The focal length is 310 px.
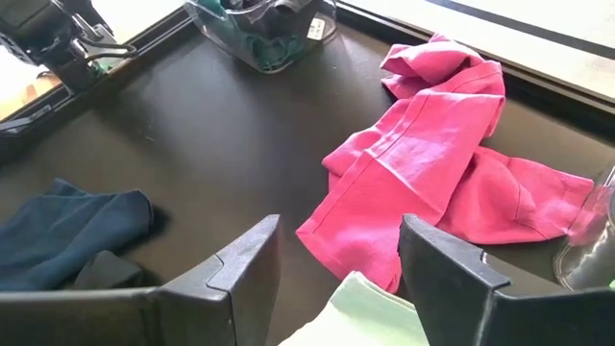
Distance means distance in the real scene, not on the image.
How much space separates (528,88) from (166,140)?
45.4 cm

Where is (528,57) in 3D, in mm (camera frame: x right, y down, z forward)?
(259, -139, 373)

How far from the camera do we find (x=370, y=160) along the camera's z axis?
29.6cm

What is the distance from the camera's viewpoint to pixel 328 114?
394 mm

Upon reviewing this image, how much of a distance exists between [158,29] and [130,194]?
1.220ft

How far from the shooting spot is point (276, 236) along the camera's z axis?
3.61 inches

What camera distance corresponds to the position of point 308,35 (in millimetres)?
456

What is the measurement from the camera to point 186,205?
36.4 centimetres

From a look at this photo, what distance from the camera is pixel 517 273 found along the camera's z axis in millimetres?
65

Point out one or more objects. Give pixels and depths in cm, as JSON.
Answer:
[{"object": "teal towel", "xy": [251, 42], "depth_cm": 43.6}]

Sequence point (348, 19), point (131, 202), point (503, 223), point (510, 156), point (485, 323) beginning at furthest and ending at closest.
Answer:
point (348, 19)
point (131, 202)
point (510, 156)
point (503, 223)
point (485, 323)

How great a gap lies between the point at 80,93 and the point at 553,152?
66.9cm

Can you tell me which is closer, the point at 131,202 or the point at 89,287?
the point at 89,287

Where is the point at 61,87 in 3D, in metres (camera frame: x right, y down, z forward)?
(-0.432, -0.146, 0.530)

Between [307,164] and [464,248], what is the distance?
285 millimetres

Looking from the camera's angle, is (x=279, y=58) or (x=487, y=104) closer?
(x=487, y=104)

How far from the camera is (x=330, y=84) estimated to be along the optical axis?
42.3 cm

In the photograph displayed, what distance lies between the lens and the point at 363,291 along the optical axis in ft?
0.809
